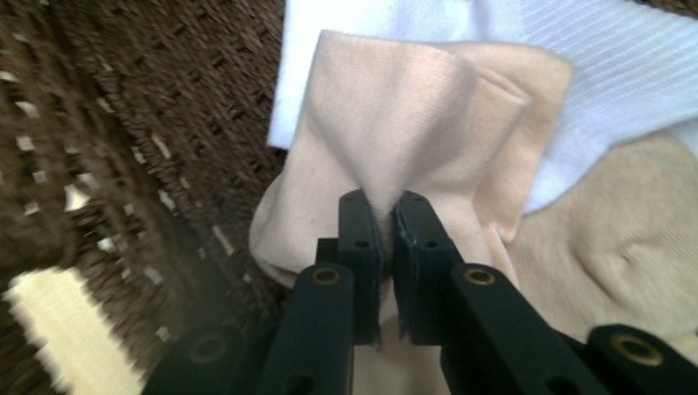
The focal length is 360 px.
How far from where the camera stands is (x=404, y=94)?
3.48 inches

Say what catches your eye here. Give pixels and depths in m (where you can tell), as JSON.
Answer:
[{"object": "beige cloth", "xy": [395, 140]}, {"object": "white cloth", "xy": [593, 74], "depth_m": 0.120}]

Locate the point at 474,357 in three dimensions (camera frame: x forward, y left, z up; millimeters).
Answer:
(59, -21, -27)

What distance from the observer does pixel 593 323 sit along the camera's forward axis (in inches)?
4.41

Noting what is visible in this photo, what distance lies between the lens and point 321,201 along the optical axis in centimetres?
10.9

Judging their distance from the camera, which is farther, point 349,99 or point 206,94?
point 206,94

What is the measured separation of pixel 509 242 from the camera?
0.124 meters

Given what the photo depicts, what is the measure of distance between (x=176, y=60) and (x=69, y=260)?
4.13 inches

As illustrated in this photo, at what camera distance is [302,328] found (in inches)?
2.25

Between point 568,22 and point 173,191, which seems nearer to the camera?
point 568,22

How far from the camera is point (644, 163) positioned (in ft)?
0.370

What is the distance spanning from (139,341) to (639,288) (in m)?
0.147

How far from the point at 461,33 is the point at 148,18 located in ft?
0.468

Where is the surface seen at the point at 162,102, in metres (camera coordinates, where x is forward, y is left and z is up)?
(0.164, 0.086, 0.043)

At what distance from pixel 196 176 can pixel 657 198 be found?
0.558 feet

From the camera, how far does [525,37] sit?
12.7 cm

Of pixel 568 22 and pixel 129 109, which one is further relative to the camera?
pixel 129 109

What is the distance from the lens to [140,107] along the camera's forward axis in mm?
165
